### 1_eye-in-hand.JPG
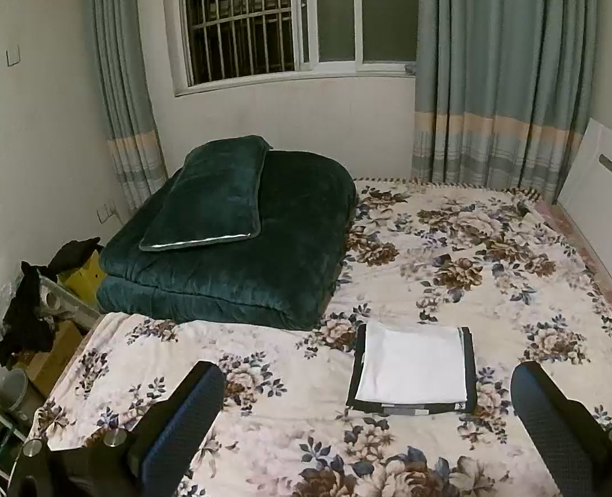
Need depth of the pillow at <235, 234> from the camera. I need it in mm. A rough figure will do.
998 mm
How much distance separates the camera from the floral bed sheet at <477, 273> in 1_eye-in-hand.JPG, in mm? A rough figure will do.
987 mm
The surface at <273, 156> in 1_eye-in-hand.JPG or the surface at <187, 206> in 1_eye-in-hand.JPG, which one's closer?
the surface at <187, 206> in 1_eye-in-hand.JPG
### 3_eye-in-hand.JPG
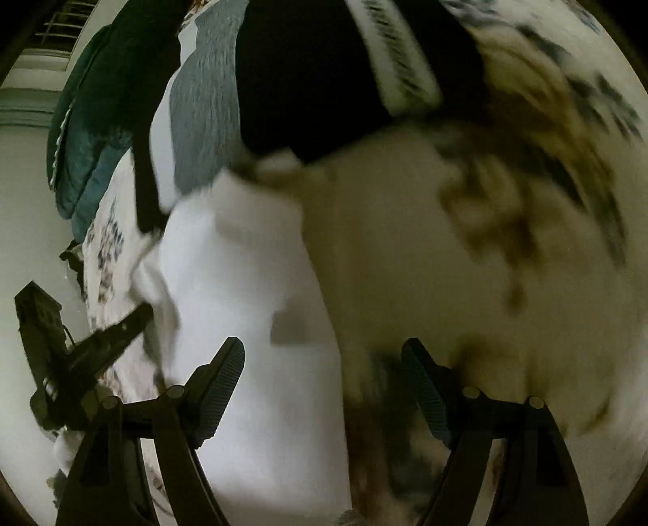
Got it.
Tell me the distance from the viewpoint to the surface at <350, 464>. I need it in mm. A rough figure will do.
127 mm
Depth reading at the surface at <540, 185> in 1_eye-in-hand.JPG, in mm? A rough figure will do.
1471 mm
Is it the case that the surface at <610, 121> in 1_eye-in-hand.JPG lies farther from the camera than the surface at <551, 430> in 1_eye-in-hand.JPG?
yes
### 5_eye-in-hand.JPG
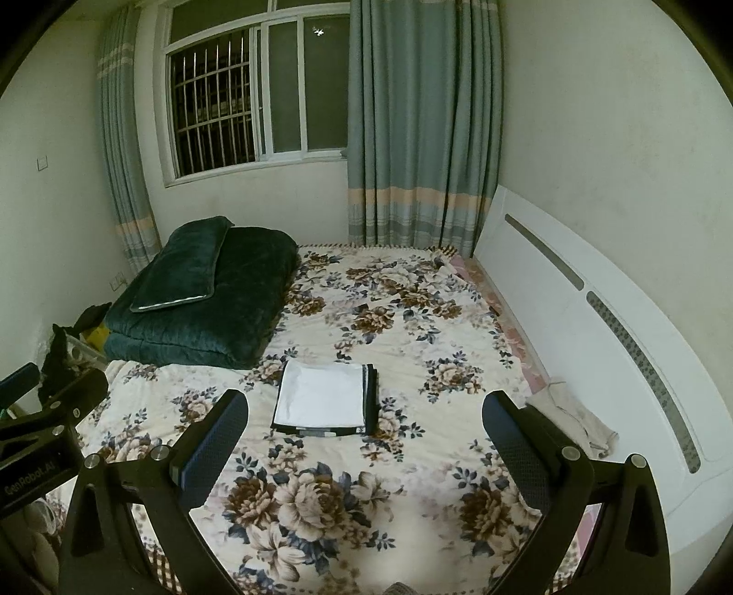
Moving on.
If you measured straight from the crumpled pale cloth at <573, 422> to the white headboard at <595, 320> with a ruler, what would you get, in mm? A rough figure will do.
337 mm
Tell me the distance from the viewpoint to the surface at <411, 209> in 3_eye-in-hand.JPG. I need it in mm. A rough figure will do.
113 mm
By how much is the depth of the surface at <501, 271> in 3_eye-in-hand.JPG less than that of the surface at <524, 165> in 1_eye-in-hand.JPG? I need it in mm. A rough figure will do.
1355 mm
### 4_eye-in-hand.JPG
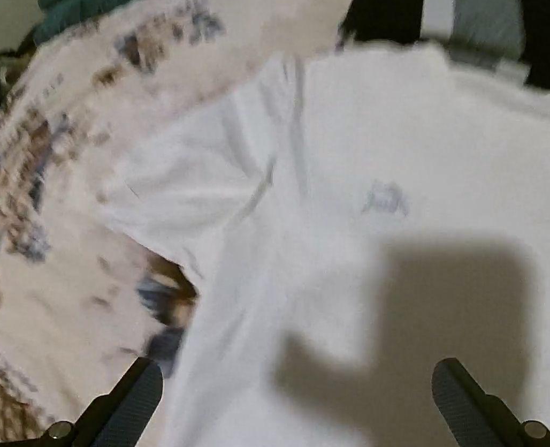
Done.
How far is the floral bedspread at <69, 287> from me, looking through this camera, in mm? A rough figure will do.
261 mm
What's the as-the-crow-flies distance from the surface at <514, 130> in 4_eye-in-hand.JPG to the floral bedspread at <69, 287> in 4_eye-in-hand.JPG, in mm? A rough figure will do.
411 mm
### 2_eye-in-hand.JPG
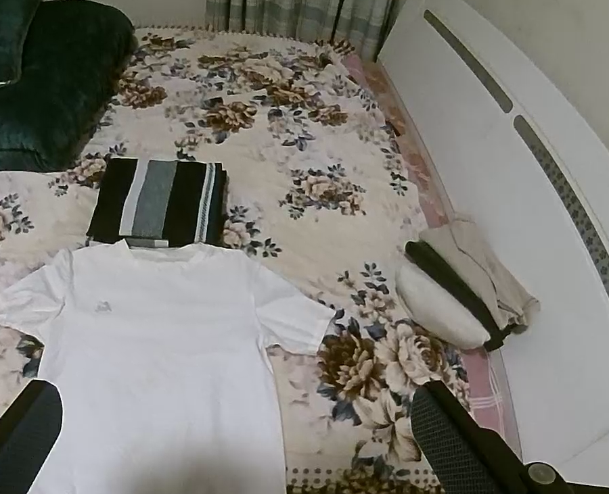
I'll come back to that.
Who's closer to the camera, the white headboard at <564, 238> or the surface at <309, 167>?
the white headboard at <564, 238>
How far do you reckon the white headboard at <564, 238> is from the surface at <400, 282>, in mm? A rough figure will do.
392 mm
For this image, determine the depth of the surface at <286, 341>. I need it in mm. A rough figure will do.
784 mm
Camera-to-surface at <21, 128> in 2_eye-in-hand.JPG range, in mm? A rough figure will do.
836 mm
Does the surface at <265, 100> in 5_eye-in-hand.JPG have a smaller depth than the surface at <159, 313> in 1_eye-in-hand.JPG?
no
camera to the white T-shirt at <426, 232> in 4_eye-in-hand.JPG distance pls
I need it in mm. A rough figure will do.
195 mm
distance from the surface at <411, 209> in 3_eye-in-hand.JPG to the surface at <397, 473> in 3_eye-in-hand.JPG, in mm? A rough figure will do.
154 mm
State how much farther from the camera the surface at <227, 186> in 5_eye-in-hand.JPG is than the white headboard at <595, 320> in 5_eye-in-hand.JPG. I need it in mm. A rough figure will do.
892 mm
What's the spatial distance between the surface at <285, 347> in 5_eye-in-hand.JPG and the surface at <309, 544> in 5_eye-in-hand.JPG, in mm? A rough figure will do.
656 mm
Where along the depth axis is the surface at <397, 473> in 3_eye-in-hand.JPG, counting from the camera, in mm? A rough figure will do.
112 mm
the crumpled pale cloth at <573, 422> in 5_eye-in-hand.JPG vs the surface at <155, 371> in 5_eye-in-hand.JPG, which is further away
the surface at <155, 371> in 5_eye-in-hand.JPG
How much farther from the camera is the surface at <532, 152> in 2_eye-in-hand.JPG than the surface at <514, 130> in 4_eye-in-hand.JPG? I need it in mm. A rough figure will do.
695 mm
